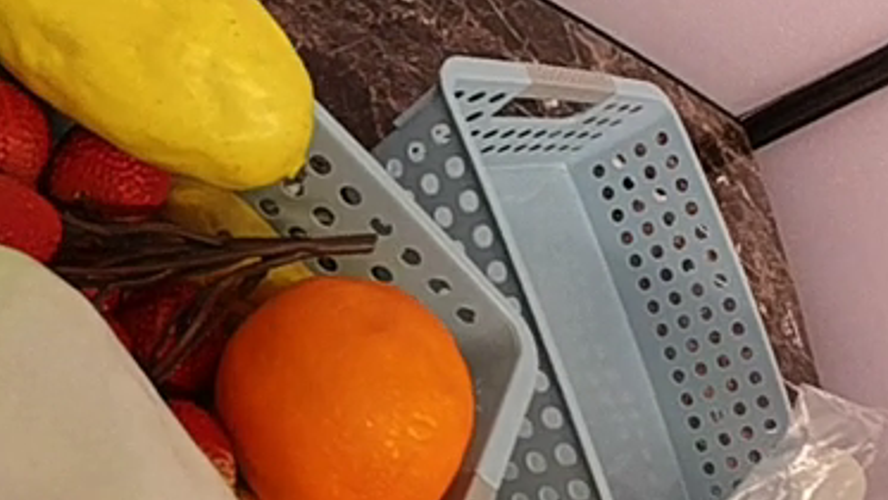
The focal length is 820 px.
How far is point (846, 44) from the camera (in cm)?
68.8
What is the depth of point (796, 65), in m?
0.722
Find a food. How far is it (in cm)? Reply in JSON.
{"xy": [346, 398], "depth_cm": 20.4}
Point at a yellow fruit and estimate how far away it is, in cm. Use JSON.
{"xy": [117, 25], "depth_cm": 18.2}
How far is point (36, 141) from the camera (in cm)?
20.2
